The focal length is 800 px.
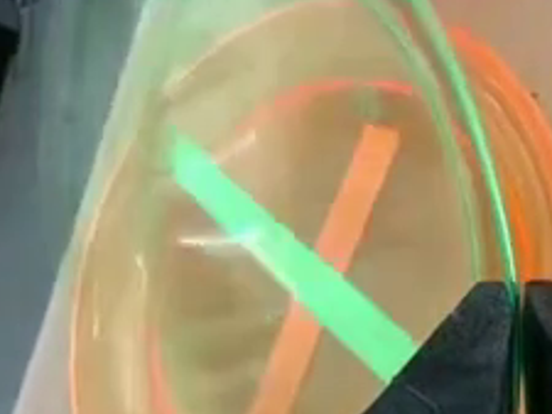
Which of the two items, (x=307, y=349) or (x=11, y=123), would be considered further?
(x=11, y=123)

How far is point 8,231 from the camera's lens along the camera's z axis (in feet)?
7.040

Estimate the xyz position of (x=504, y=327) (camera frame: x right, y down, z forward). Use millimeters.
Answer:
(24, 13, 83)

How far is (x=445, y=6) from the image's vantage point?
0.189 metres

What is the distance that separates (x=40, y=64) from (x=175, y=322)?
208.3cm

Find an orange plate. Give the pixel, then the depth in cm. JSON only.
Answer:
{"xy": [538, 211], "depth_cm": 15.6}

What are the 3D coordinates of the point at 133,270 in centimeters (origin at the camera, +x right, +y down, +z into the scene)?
(-3.5, 1.6, 21.7)

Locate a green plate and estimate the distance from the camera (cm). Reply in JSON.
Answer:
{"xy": [280, 224], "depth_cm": 18.8}

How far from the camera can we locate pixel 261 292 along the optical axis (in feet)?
0.620

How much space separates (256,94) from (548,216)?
0.078 m

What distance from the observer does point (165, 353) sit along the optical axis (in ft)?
0.678

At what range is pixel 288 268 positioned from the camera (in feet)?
0.607

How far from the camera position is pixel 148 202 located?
216 mm

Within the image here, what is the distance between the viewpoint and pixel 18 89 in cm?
222.6

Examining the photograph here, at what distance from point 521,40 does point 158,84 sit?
95 millimetres

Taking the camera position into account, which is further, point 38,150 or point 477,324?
point 38,150

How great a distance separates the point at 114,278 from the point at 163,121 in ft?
0.140

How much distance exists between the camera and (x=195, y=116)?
0.683ft
